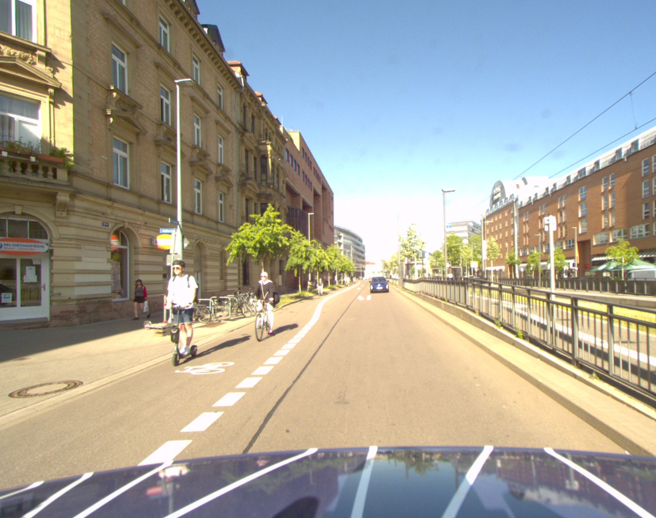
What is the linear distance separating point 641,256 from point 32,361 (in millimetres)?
55375

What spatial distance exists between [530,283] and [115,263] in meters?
30.3

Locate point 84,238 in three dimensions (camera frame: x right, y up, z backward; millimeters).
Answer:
(-8425, 692, -13499)

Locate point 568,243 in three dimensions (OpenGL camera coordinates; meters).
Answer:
(47.01, 3.10, -60.69)

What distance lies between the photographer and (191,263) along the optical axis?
20.0m

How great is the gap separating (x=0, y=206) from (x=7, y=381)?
7529mm

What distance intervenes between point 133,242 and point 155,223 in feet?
5.18

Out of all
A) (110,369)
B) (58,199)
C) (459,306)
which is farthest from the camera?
(58,199)

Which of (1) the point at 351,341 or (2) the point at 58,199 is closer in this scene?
(1) the point at 351,341

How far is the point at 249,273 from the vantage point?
28.8 metres

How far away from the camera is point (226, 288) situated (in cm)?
2453

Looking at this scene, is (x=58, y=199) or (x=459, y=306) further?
(x=58, y=199)

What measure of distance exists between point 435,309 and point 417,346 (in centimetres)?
715

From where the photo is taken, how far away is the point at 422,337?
28.3 feet

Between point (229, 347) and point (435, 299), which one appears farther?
point (435, 299)

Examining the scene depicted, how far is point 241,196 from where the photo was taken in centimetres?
2702

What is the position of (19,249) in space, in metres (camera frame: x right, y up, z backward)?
(-9.36, 0.25, -12.05)

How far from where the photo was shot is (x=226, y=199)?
978 inches

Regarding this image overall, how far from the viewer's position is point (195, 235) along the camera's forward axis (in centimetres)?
2056

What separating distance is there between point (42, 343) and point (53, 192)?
466 centimetres

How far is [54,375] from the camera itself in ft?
23.3

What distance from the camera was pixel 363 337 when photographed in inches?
367

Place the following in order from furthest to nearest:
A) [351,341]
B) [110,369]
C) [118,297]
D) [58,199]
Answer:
[118,297] → [58,199] → [351,341] → [110,369]
